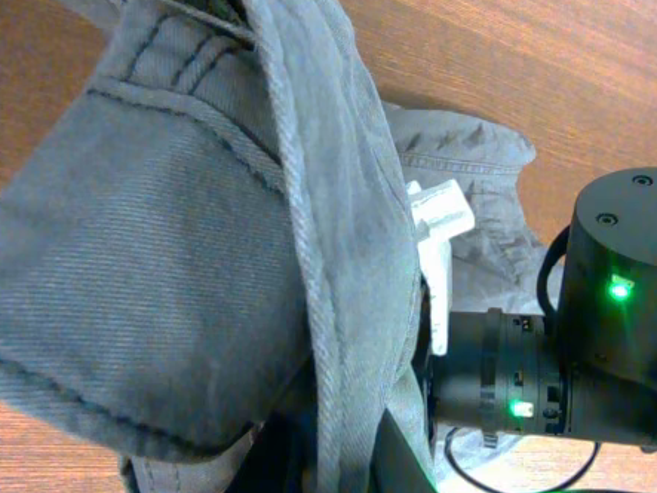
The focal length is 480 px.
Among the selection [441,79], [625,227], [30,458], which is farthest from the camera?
[441,79]

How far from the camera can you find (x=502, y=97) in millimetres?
445

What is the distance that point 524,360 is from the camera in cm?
21.1

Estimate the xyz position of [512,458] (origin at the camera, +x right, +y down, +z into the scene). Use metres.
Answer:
(0.153, 0.175, 0.394)

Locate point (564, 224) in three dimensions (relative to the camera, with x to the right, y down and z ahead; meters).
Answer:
(0.225, -0.021, 0.455)

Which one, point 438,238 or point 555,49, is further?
point 555,49

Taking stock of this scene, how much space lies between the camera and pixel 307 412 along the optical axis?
77mm

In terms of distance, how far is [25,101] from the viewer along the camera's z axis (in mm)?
290

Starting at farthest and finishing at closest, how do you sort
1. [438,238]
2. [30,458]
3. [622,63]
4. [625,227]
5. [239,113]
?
[622,63] > [30,458] > [438,238] > [625,227] > [239,113]

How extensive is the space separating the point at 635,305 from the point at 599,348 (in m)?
0.03

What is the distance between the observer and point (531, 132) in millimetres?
453

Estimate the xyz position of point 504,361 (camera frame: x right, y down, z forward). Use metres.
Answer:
(0.079, 0.051, 0.213)

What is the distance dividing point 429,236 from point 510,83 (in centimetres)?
31.6

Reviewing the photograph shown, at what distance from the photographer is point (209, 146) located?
0.09 meters

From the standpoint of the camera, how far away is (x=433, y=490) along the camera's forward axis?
0.06 meters

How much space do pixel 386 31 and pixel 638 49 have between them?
0.34m

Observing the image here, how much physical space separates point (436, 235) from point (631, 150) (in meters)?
0.42

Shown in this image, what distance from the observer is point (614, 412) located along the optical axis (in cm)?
19.7

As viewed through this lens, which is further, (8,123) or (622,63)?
(622,63)

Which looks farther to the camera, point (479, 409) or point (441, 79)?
point (441, 79)

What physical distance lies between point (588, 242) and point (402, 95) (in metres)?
0.27

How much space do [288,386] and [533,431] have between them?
170 millimetres

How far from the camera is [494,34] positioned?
452mm
